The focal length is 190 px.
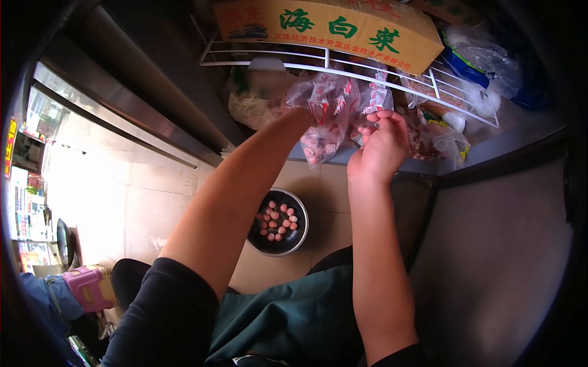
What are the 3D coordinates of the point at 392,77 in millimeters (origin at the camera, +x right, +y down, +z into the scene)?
(329, -334, 477)

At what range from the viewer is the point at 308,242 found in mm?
688

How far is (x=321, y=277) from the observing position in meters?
0.318

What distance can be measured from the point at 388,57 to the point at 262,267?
71.6 centimetres

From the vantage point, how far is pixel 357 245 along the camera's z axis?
0.242 meters

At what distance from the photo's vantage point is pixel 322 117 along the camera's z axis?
0.381 meters

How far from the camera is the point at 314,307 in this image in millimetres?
278

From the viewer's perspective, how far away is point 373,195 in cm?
22.0

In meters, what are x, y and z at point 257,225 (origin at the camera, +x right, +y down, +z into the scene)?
(-0.127, 0.168, 0.680)

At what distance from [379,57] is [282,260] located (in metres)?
0.681

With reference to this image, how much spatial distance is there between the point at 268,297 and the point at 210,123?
402mm

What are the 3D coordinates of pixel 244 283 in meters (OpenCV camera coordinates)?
(-0.183, 0.404, 0.644)

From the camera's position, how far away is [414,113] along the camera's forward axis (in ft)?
1.441

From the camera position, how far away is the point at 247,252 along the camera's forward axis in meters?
0.648

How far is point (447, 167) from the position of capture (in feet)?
1.351

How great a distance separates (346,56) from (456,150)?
0.385 metres

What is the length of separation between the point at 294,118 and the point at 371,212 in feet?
0.704
